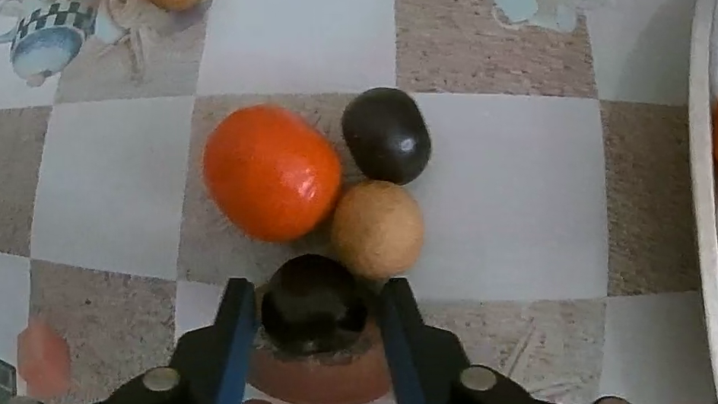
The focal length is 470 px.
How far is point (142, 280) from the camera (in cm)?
14.1
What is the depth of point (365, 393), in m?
0.12
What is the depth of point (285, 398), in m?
0.12
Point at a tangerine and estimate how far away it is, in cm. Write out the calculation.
Location: (270, 169)
Edge pixels: (221, 122), (319, 220)
Size in pixels = sqrt((319 - 221)^2 + (220 - 122)^2) = 139 px
True size ≈ 3.4 cm
Depth = focal length * true size / size in pixels = 470 * 3.4 / 139 = 11.5 cm
